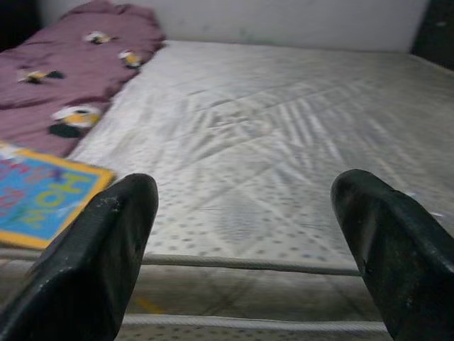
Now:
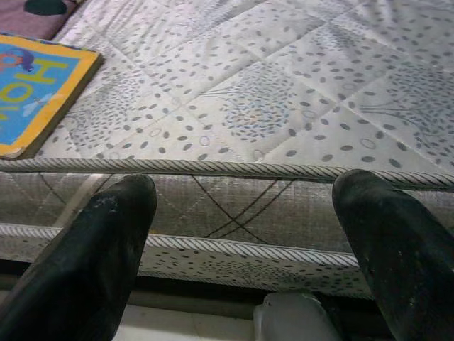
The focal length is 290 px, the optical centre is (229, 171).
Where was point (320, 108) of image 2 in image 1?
[275, 223]
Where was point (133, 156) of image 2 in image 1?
[152, 251]
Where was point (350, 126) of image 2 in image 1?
[294, 235]
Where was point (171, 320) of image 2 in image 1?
out of view
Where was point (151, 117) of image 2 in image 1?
[161, 223]
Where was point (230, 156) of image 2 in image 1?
[222, 253]
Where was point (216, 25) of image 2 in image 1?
[200, 160]
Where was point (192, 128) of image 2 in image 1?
[193, 233]
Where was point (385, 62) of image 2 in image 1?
[311, 196]
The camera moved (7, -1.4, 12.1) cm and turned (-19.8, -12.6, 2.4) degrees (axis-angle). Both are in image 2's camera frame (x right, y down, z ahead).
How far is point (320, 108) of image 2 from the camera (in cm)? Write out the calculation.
Same point in image 1: (275, 223)
Lens distortion: small
With the camera's turn undone = (275, 223) rotated by (19.8, 12.6, -2.4) degrees = (345, 118)
Parallax in x = 345 - 320 = 25 px
Pixels from centre = 345 - 229 = 116 px
Depth = (focal length * move right - pixels from centre * move ahead) / parallax = (290 * 7 - 116 * 12.1) / 25 = (2030 - 1403.6) / 25 = 626.4 / 25 = 25.1 cm
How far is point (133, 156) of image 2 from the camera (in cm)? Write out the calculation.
Same point in image 1: (152, 251)
Lens distortion: small
With the camera's turn undone = (152, 251) rotated by (19.8, 12.6, -2.4) degrees = (221, 149)
Parallax in x = 221 - 133 = 88 px
Pixels from centre = 221 - 229 = -8 px
Depth = (focal length * move right - pixels from centre * move ahead) / parallax = (290 * 7 - (-8) * 12.1) / 88 = (2030 - (-96.8)) / 88 = 2126.8 / 88 = 24.2 cm
